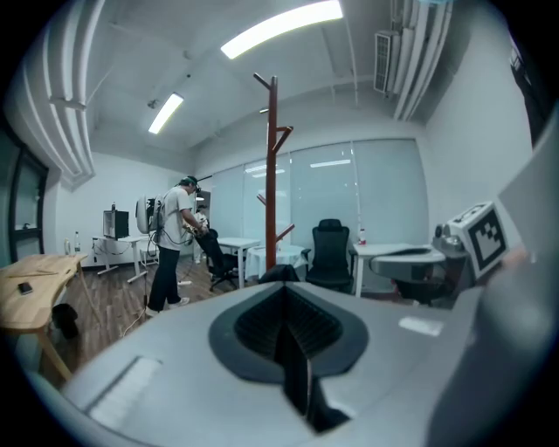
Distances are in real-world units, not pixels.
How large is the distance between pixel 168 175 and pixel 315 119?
13.001 feet

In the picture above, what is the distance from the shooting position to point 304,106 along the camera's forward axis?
2.195 meters

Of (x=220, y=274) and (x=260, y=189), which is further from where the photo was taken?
(x=260, y=189)

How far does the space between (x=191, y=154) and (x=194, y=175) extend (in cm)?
68.9

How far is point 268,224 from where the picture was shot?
401 mm

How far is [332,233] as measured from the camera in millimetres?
1815

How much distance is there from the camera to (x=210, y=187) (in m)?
3.343

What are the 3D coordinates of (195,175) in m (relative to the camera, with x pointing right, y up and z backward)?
(-2.775, 1.436, -3.690)

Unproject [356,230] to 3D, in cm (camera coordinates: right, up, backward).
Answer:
(114.8, -17.5, -184.4)

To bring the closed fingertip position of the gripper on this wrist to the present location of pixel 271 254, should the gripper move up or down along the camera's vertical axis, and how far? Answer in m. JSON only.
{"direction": "down", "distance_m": 0.055}

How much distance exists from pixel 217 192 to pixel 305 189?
2.275 m

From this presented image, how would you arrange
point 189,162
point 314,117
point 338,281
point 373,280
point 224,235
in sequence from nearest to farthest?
point 338,281 < point 373,280 < point 314,117 < point 224,235 < point 189,162

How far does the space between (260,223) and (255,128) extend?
7.232ft

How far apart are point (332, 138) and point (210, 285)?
335.9 cm

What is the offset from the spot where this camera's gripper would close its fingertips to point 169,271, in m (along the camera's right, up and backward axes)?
(-1.296, -0.551, -1.073)

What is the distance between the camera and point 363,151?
5.911ft

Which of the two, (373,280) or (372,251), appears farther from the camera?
(373,280)

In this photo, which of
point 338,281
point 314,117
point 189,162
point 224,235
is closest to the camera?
point 338,281

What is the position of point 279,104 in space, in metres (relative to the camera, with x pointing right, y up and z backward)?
(-0.032, 2.560, -2.372)

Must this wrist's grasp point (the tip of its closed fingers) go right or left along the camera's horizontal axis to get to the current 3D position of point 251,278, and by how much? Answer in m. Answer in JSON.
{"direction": "left", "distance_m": 0.396}

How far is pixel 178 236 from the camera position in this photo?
1278 mm

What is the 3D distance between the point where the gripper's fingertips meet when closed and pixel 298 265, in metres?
1.496

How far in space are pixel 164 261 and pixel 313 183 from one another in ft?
7.730

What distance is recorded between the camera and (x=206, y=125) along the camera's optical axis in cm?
258.0

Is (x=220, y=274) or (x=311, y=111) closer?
(x=220, y=274)

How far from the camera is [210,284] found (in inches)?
81.66

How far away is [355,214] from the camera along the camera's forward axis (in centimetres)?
185.6
